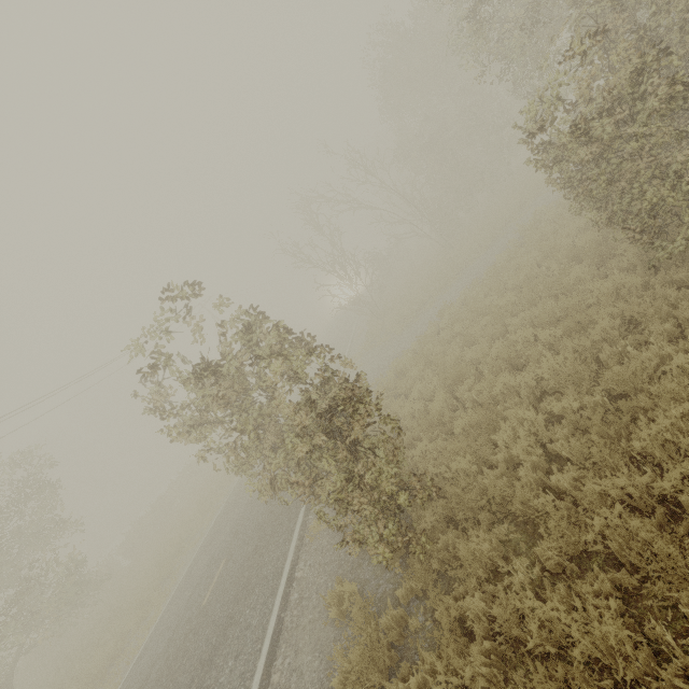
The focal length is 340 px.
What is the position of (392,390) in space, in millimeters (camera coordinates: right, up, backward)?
(1765, -1686, -12695)

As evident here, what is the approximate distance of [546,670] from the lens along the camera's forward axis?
341cm

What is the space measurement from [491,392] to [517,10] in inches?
476

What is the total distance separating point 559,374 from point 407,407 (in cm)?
409

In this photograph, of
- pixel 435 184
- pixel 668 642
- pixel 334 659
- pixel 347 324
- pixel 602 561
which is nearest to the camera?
pixel 668 642

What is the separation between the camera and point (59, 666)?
15.9 meters

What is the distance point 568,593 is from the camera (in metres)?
4.06

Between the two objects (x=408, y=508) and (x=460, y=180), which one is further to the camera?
(x=460, y=180)

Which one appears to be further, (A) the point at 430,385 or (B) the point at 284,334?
(A) the point at 430,385

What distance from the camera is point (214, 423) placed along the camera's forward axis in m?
8.66

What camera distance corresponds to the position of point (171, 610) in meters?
11.5

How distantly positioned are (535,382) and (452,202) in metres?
23.2

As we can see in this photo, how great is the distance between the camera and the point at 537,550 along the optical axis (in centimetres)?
415

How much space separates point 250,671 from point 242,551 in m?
4.39

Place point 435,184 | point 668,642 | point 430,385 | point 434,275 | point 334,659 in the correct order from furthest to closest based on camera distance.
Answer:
point 435,184, point 434,275, point 430,385, point 334,659, point 668,642

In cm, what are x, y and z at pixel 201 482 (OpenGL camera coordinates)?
(-1068, -1035, -2578)

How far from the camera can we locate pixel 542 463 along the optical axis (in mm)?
5625

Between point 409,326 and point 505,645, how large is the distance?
576 inches

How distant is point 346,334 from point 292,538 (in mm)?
20421

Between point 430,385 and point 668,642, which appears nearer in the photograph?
point 668,642

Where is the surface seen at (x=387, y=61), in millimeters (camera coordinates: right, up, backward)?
(2880, 19136, -23328)

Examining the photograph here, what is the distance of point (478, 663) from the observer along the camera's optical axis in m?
3.93

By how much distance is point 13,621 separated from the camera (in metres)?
12.2
